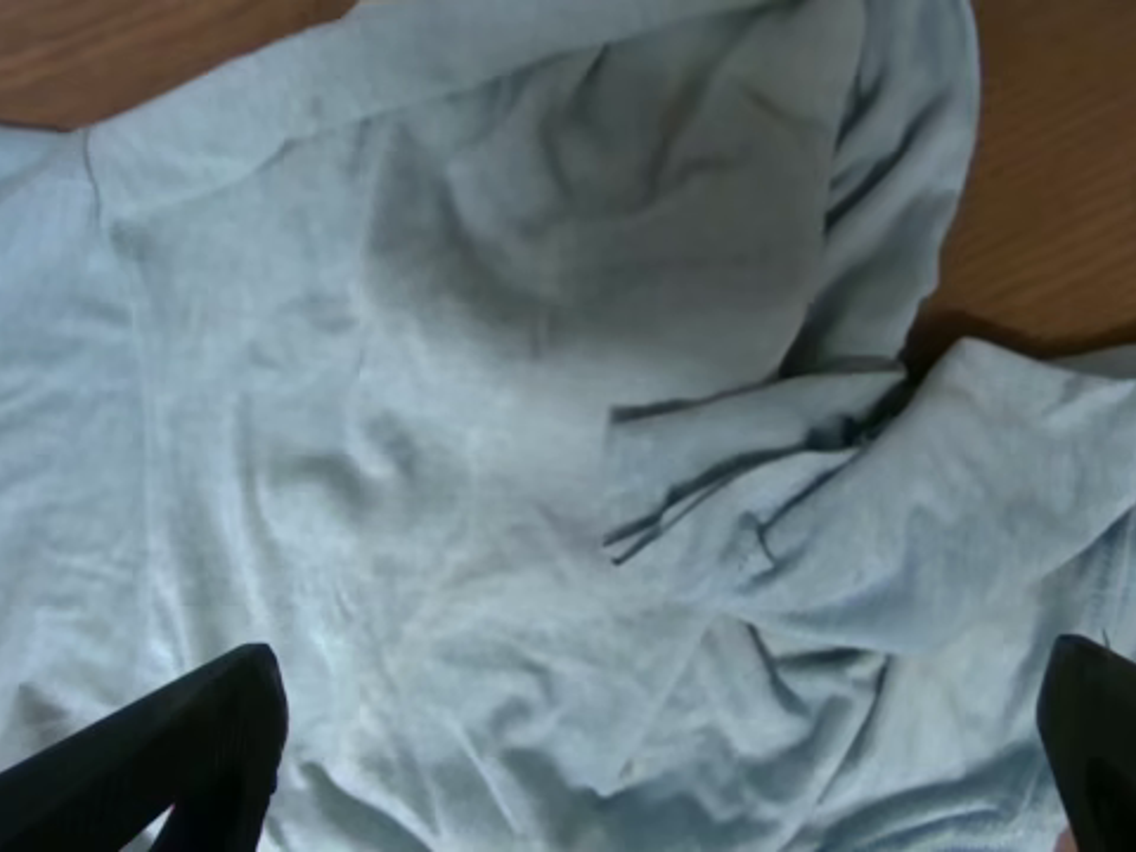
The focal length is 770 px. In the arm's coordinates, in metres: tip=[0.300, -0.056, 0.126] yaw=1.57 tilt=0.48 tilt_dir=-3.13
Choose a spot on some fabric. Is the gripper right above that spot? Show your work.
Fabric: at (412, 394)
Where the gripper would land: (661, 562)
Gap right in the picture ≈ -0.076 m
Gap up in the picture ≈ 0.051 m
Picture right, in the arm's axes = (cos(yaw), sin(yaw)) = (cos(1.57), sin(1.57)) = (0.001, 1.000)
Picture up, in the arm's axes = (-sin(yaw), cos(yaw)) = (-1.000, 0.001)
Move = gap right × picture right + gap up × picture up = -0.076 × (0.001, 1.000) + 0.051 × (-1.000, 0.001) = (-0.051, -0.076) m
Goal = tip + move = (0.300, -0.056) + (-0.051, -0.076) = (0.249, -0.132) m
Length of the move = √((-0.051)² + (-0.076)²) = 0.092 m
Lined up (within 0.02 m)? 0.092 ≥ 0.02, so no
